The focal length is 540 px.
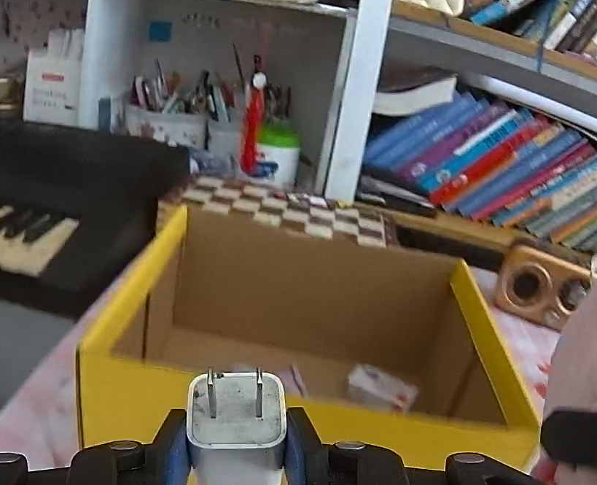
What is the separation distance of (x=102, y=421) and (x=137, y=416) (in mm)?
21

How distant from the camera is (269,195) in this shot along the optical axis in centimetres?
69.9

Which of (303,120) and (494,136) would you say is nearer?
(494,136)

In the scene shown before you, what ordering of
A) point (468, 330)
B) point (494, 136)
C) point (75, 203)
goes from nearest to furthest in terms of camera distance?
1. point (468, 330)
2. point (75, 203)
3. point (494, 136)

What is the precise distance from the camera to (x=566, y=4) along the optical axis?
0.682 meters

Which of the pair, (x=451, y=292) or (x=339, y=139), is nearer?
(x=451, y=292)

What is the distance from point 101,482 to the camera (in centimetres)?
7.8

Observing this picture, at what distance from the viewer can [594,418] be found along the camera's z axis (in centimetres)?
14.4

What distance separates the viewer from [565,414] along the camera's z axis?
0.156 meters

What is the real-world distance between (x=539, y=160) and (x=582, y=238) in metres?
0.151

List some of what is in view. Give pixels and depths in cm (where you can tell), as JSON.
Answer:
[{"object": "yellow cardboard box", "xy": [374, 435]}, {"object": "checkered board", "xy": [291, 210], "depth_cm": 66.0}, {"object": "white plug adapter", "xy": [237, 432], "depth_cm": 11.9}, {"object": "small white-and-red packet", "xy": [383, 385], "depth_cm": 42.0}]

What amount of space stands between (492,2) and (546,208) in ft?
1.066

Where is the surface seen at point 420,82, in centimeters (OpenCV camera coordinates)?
(17.1, -22.3, 72.1)

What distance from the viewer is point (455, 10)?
0.648 meters

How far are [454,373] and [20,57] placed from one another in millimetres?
1031

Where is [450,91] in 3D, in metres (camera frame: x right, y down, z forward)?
(0.210, -0.208, 0.710)

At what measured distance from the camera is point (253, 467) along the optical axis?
0.386ft

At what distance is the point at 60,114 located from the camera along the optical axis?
81.7 cm
